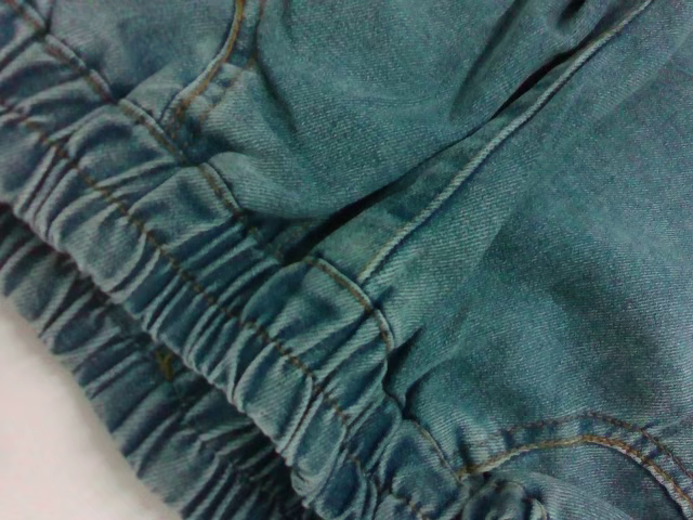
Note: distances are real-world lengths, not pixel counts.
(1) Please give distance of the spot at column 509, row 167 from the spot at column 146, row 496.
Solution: 149 millimetres
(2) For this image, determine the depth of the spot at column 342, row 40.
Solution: 223 millimetres
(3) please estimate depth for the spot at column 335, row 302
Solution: 184 millimetres
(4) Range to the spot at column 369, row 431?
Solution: 192 millimetres
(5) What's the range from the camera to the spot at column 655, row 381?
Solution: 228 millimetres
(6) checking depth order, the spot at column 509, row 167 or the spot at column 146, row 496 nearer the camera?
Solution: the spot at column 146, row 496
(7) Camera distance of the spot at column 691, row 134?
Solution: 269 millimetres
